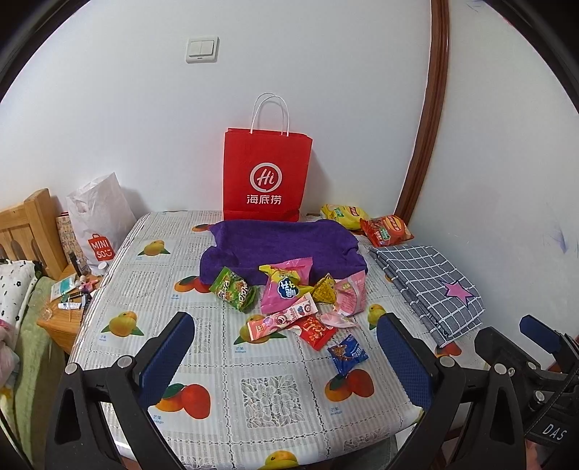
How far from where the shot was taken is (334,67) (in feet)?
1.601

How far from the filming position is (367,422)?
230 millimetres

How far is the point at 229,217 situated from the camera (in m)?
0.622

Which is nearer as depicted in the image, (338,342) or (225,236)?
(338,342)

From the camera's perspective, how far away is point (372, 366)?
0.314 meters

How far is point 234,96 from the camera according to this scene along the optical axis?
506mm

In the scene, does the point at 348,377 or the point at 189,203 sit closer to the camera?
the point at 348,377

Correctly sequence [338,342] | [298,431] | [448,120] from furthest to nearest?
[448,120] > [338,342] > [298,431]

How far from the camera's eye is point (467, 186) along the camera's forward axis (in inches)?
20.60

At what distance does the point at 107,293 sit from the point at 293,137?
0.569 m

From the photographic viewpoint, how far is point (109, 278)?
1.258 feet

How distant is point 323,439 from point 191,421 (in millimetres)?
174

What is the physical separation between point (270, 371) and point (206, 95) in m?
0.677

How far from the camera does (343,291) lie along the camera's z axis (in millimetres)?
383

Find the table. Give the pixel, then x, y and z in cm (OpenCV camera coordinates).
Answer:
[275,398], at (-1.3, 20.3, 25.8)

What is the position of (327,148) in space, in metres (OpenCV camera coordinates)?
(0.138, -0.334, 0.659)

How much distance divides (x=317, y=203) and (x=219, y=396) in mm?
679

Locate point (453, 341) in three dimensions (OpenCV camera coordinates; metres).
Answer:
(0.370, 0.200, 0.353)

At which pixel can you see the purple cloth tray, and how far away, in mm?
(282, 246), 571 mm
